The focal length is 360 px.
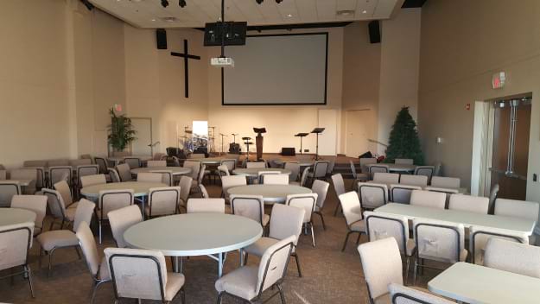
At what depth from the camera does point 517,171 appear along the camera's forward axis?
20.1 ft

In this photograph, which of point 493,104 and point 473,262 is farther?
point 493,104

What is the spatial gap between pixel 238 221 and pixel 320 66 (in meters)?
13.1

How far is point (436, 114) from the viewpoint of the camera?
399 inches

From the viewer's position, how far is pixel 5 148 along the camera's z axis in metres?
8.04

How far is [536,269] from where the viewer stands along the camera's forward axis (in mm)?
2508

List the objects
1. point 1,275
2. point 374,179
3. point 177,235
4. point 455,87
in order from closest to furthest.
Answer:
point 177,235
point 1,275
point 374,179
point 455,87

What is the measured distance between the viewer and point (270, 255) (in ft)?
8.67

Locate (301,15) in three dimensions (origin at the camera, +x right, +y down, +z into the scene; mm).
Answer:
(920, -3916, 10219)

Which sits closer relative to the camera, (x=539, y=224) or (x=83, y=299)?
(x=83, y=299)

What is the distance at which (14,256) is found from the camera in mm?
3324

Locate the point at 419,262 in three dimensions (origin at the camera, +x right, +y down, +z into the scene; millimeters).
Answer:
(1833, 1362, 4355)

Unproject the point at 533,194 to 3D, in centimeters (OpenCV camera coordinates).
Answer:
(399, 65, 537)

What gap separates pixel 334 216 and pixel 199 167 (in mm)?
3333

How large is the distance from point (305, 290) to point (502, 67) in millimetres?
5492

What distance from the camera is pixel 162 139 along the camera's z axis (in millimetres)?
13797

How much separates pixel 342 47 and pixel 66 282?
1407cm

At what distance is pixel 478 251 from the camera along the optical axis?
3.32 metres

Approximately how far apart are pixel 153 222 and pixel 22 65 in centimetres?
728

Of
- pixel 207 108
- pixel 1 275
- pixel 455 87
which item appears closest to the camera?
pixel 1 275

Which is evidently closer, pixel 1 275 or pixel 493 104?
pixel 1 275

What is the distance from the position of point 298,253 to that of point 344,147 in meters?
11.5

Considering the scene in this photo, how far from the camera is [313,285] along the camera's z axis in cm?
387
